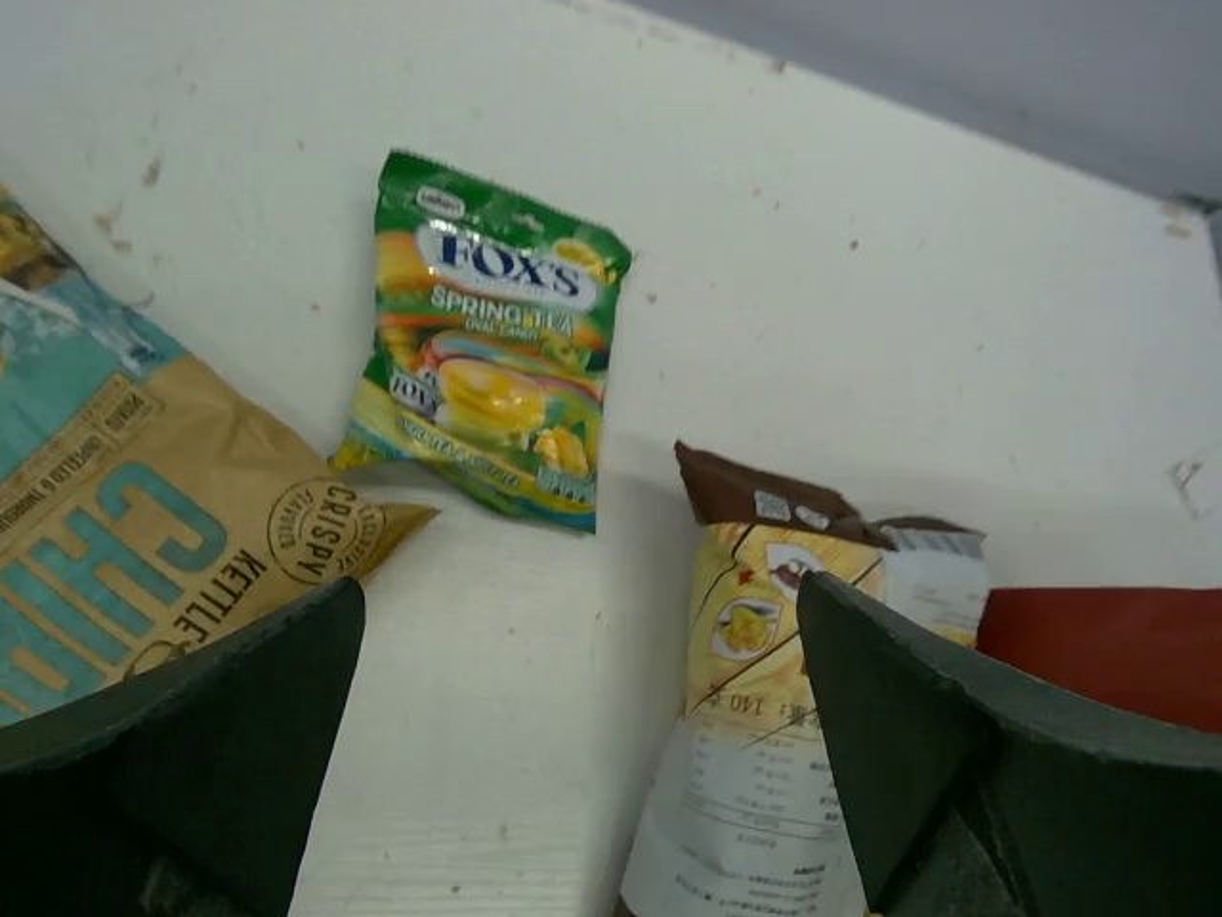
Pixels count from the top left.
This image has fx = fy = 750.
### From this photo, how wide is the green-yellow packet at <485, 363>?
That'd be about 119 mm.

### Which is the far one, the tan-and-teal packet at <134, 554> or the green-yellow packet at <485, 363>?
The green-yellow packet is the farther one.

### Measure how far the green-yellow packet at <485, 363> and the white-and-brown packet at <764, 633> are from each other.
About 174 mm, straight-line.

